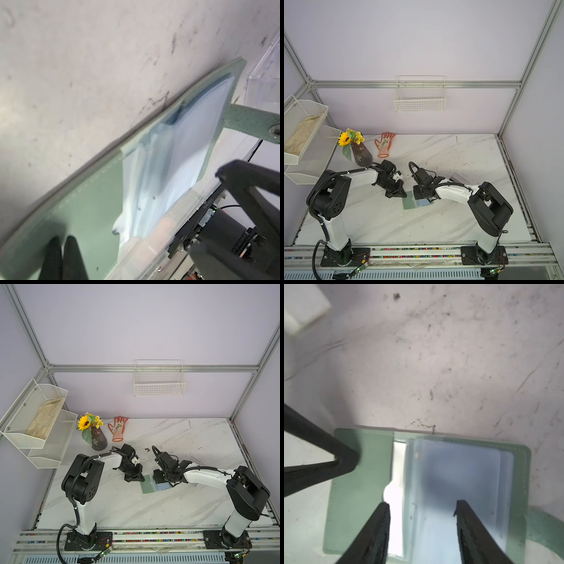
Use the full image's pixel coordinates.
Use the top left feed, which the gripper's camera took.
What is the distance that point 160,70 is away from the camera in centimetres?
8.5

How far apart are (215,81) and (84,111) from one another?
0.09m

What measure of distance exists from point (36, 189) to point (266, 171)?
14.3 centimetres

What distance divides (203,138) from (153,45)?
4.18 inches

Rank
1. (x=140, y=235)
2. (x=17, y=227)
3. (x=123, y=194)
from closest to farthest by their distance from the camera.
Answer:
(x=17, y=227)
(x=123, y=194)
(x=140, y=235)

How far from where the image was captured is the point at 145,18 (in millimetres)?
64

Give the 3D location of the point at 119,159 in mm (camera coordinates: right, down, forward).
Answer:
(-9, 7, 92)

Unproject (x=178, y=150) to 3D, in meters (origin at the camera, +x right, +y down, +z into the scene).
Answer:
(0.018, 0.005, 0.140)

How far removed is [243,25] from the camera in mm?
123

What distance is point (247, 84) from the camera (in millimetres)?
216

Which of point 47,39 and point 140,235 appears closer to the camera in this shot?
point 47,39

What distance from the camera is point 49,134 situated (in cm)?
5.6

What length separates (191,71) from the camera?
0.350 ft

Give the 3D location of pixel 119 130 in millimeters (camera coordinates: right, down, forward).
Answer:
(-8, -3, 85)

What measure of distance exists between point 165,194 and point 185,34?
111 mm

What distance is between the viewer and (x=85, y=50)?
0.05 metres

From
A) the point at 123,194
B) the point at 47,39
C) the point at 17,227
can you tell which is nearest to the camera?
the point at 47,39

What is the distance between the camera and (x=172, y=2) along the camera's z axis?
7.0cm

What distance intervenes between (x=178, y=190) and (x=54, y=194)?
137 millimetres

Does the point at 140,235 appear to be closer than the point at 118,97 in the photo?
No

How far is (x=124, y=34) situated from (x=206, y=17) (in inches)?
1.65

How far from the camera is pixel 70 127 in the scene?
0.203 feet

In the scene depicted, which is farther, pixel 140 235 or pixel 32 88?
pixel 140 235
